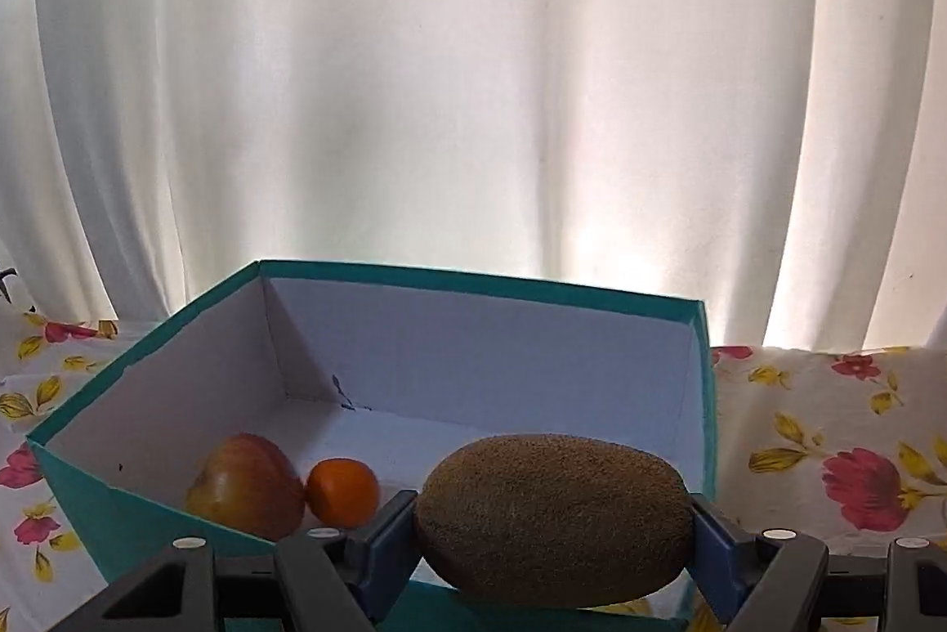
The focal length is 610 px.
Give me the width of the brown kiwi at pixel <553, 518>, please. It's about 36 mm across.
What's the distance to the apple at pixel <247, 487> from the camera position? Approximately 258 mm.
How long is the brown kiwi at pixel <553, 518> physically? It's about 56 mm long.
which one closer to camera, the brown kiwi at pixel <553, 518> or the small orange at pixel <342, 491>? The brown kiwi, it seems.
